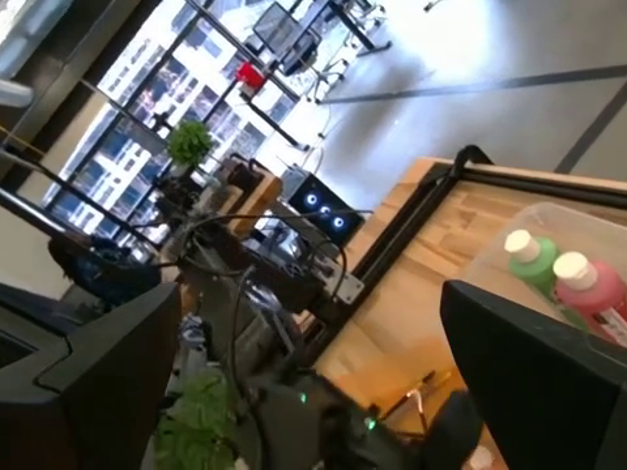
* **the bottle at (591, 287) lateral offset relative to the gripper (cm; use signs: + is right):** +26.5
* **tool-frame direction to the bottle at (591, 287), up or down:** down
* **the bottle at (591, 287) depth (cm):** 37.4
